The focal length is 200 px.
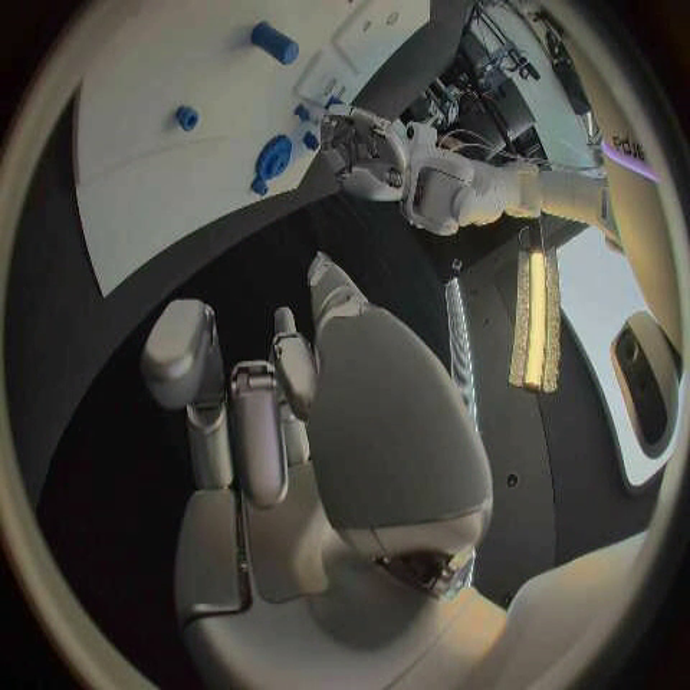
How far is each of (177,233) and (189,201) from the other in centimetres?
3.8

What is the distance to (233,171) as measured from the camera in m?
0.180

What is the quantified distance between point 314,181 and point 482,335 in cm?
190.6

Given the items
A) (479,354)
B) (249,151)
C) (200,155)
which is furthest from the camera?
(479,354)

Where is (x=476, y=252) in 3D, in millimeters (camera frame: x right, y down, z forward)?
(1790, -972, 2065)

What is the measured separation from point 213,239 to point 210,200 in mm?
97

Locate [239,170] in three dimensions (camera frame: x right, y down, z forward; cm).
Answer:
(-12.6, -17.5, 18.7)

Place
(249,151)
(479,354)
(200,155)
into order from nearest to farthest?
(200,155), (249,151), (479,354)

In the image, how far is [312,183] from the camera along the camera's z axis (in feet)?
1.473

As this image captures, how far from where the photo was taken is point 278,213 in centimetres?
43.0

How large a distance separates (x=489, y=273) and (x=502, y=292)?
0.361m

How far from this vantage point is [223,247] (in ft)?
1.015

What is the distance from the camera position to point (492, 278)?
1797mm

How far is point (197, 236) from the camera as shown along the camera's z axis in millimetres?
220

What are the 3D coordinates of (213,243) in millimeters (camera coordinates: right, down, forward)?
(-216, -139, 274)

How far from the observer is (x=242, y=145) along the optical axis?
0.517 ft

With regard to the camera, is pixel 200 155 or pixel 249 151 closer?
pixel 200 155

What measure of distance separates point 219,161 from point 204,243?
136 millimetres

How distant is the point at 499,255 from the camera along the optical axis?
71.68 inches

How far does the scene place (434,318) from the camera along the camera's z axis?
183.3cm

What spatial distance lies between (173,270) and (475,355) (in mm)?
2076
